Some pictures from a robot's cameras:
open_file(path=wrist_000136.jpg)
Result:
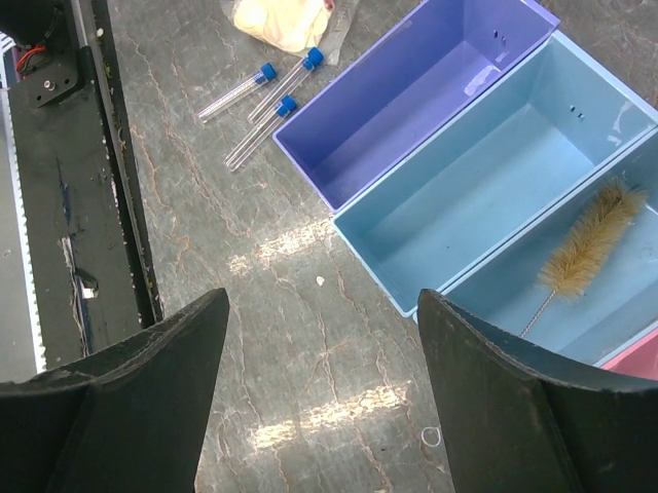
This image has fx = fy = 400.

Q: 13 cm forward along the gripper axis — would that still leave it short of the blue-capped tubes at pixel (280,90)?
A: yes
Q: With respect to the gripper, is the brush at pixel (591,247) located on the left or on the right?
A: right
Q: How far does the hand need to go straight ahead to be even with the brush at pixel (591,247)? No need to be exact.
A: 7 cm
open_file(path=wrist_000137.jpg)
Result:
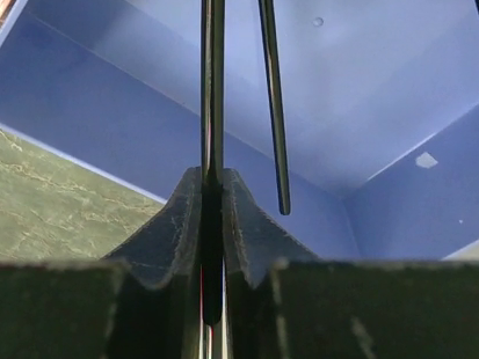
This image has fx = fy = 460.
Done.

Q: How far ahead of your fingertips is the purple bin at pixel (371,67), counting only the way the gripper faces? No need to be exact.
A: 9 cm
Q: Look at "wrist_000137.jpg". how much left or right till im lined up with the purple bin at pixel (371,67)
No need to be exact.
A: right by 8 cm
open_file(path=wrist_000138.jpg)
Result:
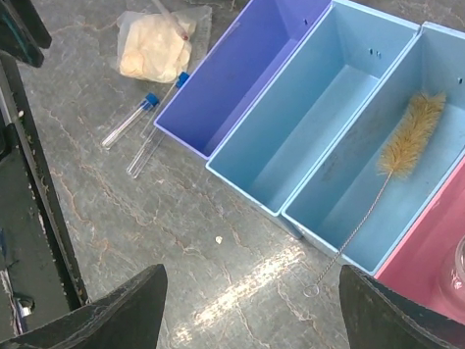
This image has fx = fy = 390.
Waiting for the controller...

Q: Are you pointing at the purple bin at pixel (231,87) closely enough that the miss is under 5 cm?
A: no
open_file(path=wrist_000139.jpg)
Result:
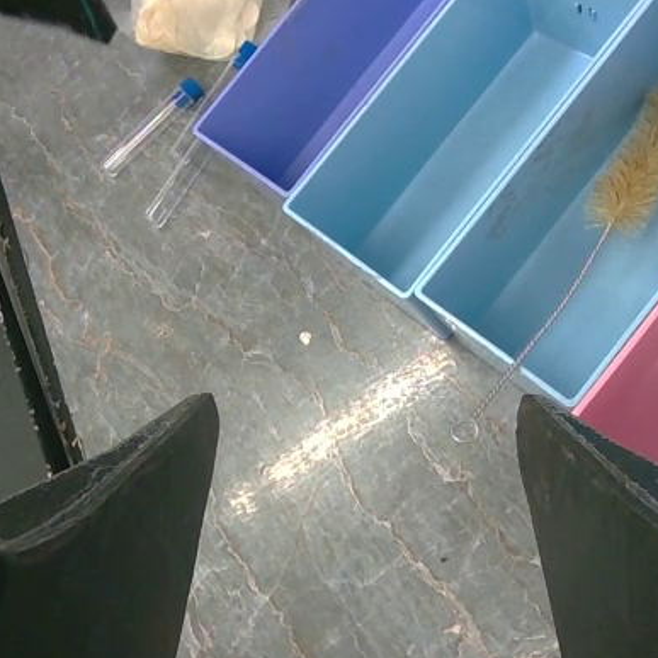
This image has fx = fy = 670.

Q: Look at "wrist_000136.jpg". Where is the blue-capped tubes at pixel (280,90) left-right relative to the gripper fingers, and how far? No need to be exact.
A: left by 4 cm
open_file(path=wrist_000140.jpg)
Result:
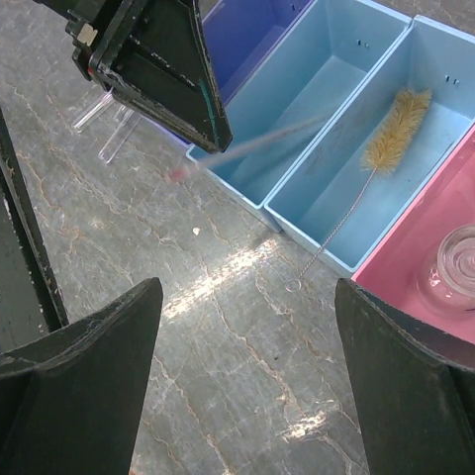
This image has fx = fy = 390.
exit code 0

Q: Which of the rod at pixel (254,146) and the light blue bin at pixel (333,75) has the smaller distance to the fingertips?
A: the rod
